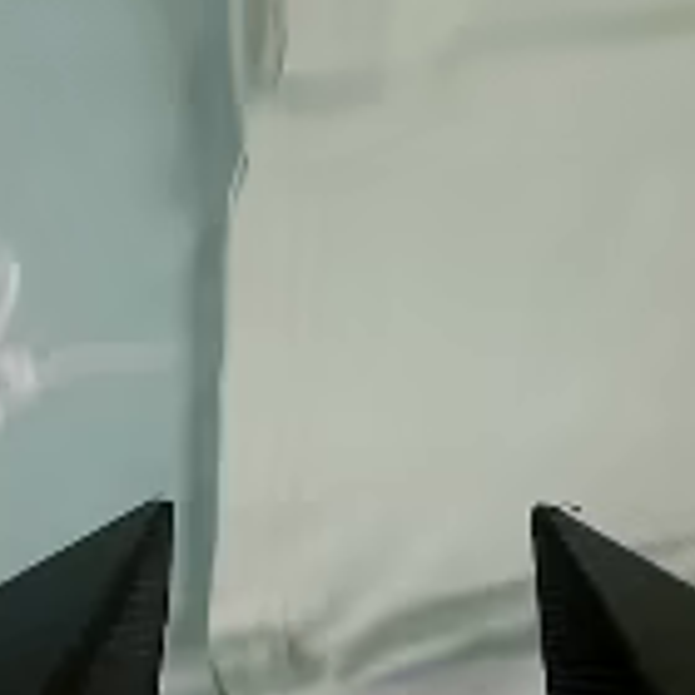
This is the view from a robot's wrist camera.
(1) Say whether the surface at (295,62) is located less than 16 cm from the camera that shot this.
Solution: No.
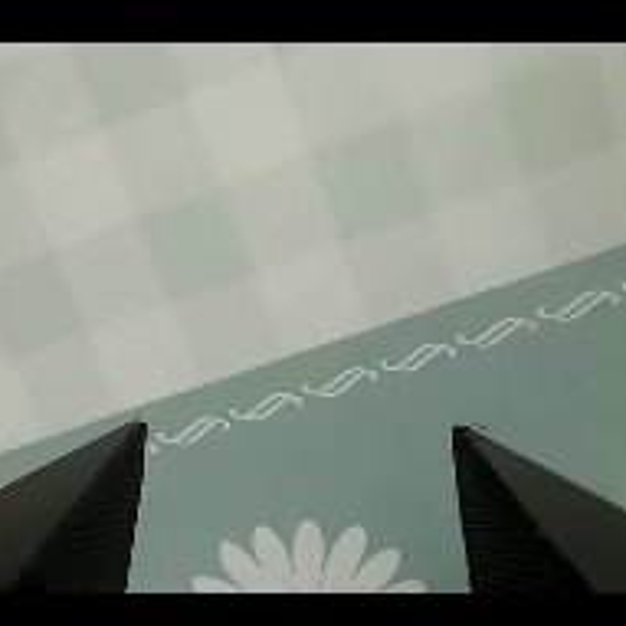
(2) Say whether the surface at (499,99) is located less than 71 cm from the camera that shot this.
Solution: Yes.
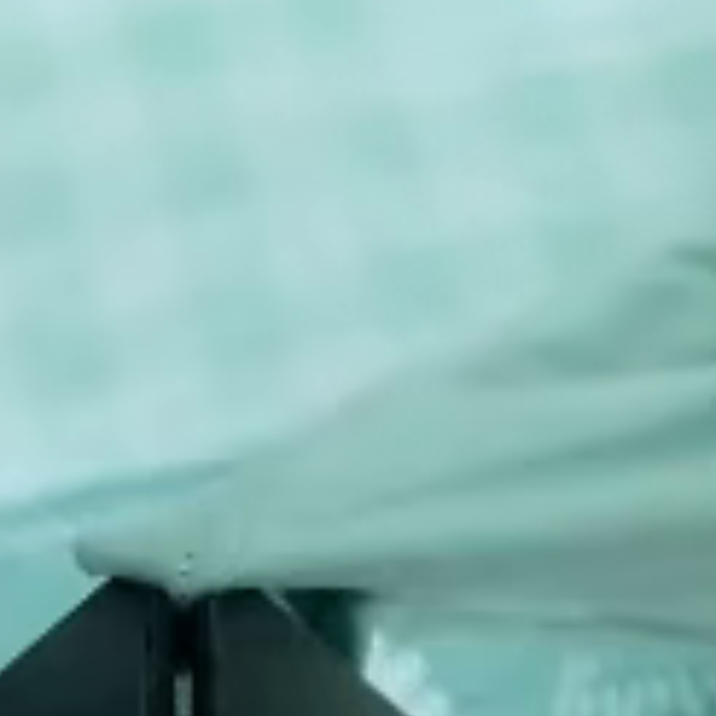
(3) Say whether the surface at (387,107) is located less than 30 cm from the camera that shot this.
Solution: No.
